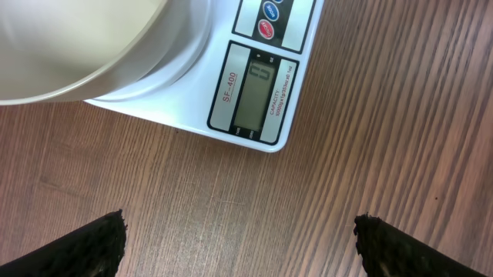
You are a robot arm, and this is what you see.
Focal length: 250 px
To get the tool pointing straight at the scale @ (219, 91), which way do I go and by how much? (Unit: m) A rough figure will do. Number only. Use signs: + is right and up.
[-0.02, 0.02]
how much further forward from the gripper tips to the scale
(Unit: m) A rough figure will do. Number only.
0.11
